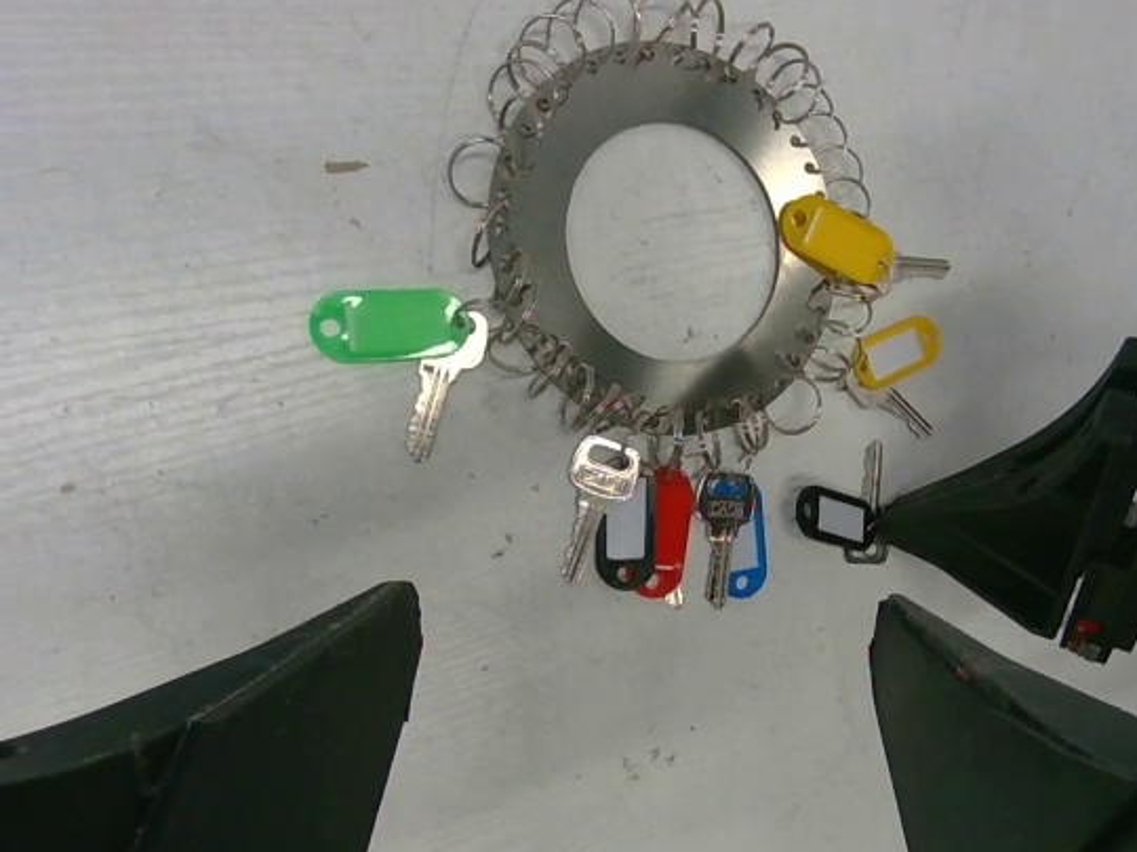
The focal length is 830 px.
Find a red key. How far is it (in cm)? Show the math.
Pixel: (676, 501)
Opposite edges: (660, 597), (678, 470)
Size in the image = sqrt((678 - 660)^2 + (597 - 470)^2) = 128 px
Actual size: about 4.8 cm
Distance = focal length * actual size / size in the image = 830 * 4.8 / 128 = 31.1 cm
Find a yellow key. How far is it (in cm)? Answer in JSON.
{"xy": [900, 350], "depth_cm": 35.2}
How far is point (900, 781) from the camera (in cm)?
12.9
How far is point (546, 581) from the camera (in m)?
0.294
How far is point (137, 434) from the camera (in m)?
0.237
